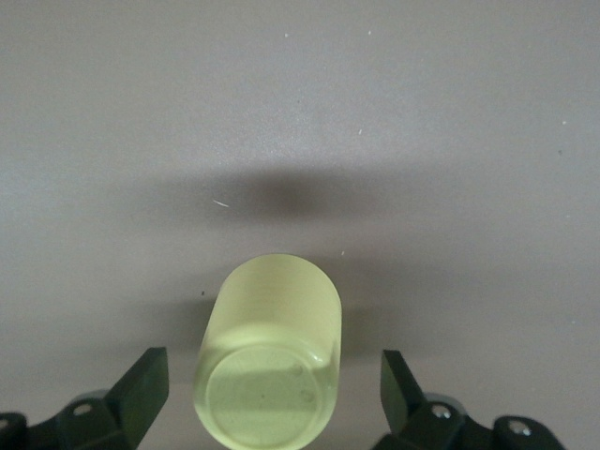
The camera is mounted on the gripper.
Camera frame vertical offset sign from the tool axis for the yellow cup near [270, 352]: up
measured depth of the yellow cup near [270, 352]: 13cm
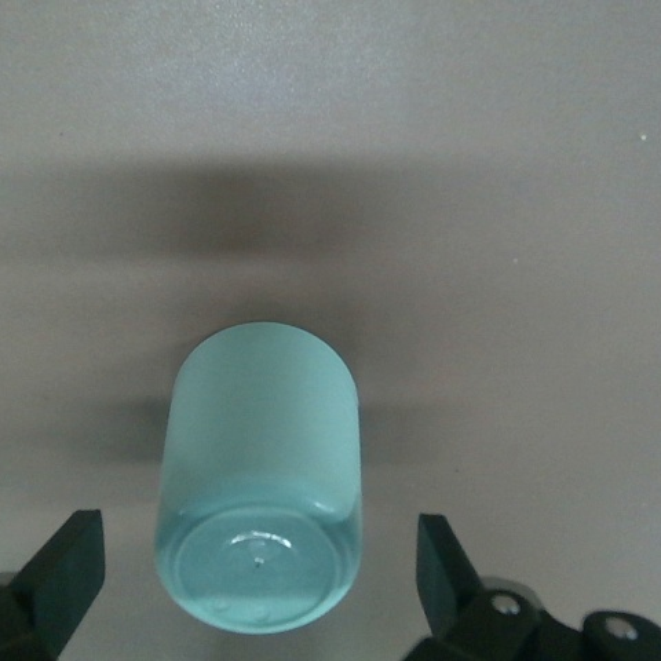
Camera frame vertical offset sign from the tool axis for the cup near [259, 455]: up
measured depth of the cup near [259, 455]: 14cm
